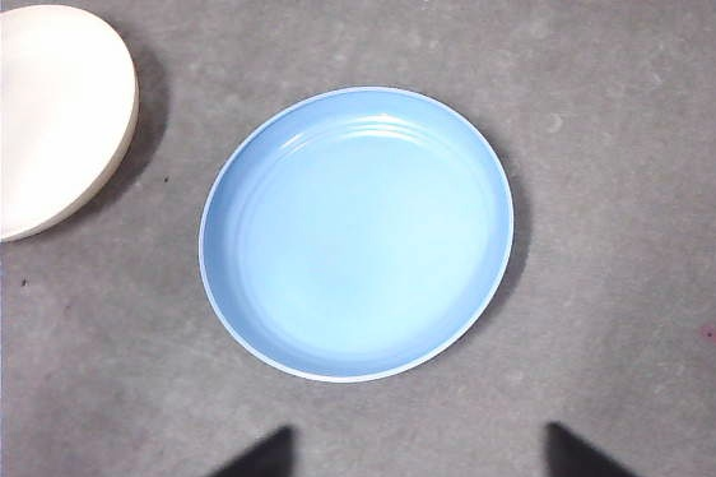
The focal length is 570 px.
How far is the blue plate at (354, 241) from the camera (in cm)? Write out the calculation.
Real size ≈ 19.5 cm
Edge pixels: (200, 234), (511, 234)
Size in the image = 511 − 200 = 311 px
Distance = focal length × real size ÷ size in the image = 570 × 19.5 ÷ 311 = 35.7 cm
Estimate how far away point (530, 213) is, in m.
0.37
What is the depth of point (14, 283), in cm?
40.5
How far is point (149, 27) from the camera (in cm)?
46.7
